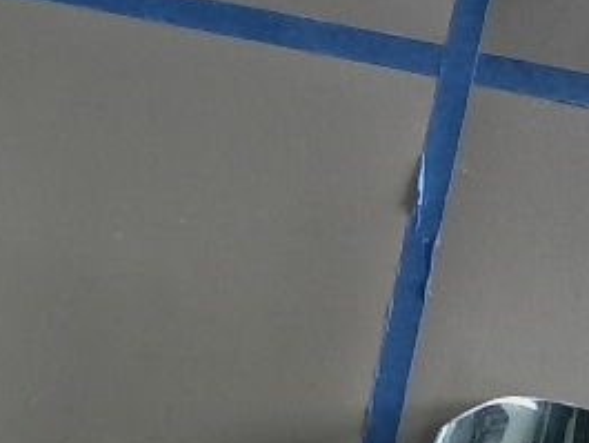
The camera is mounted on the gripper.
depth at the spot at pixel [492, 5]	0.312 meters
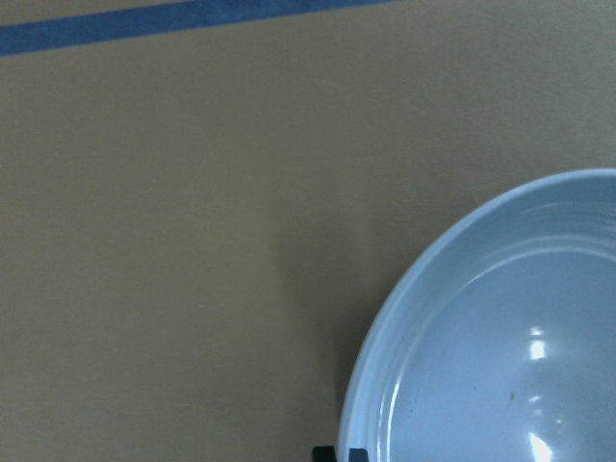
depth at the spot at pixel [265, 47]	0.173 meters
